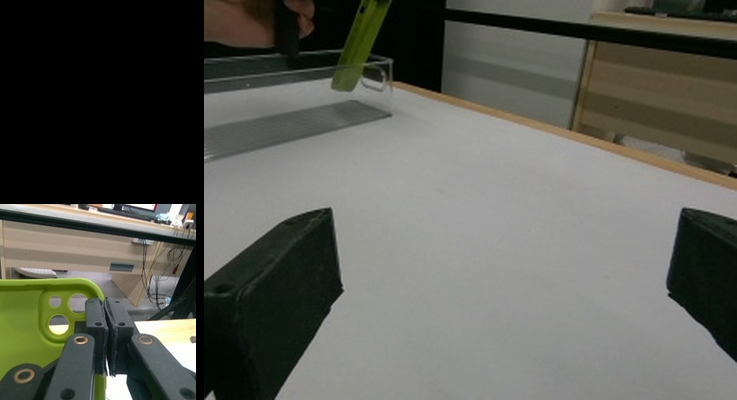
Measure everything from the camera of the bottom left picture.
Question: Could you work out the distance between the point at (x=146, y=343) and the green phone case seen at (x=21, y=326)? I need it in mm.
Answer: 89mm.

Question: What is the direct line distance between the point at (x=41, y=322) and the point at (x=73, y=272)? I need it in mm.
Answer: 2067mm.

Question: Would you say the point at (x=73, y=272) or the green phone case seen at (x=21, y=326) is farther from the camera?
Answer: The point at (x=73, y=272).

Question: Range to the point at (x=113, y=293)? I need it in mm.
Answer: 1919mm.

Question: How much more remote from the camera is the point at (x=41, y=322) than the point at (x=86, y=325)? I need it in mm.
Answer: 44mm.

